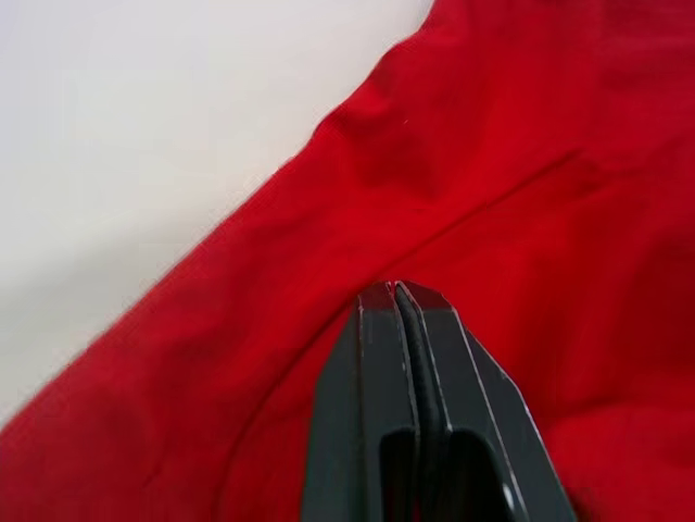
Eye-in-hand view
How far is the spot at pixel [172, 484] from where the picture was taken? I need it in centimetres.
Answer: 8.1 centimeters
Which is the more distant of the spot at pixel [269, 417] and the spot at pixel [531, 191]?
Answer: the spot at pixel [531, 191]
Give me the range from the camera to the spot at pixel [209, 474]. I need it in centimetres.
Answer: 8.2 centimeters
Quick one: depth of the spot at pixel [539, 197]? I need it in centimetres.
Answer: 12.1 centimeters
The spot at pixel [275, 400] vs the spot at pixel [568, 23]: is the first one farther from the camera? Yes or no?
Answer: no
Distance of the spot at pixel [172, 484] relative to the spot at pixel [275, 400]? I need it in centimetres.
Answer: 2.4 centimeters
Between the spot at pixel [568, 23] and the spot at pixel [531, 191], what's the distance? I need it in centimetres.
Answer: 7.9 centimeters
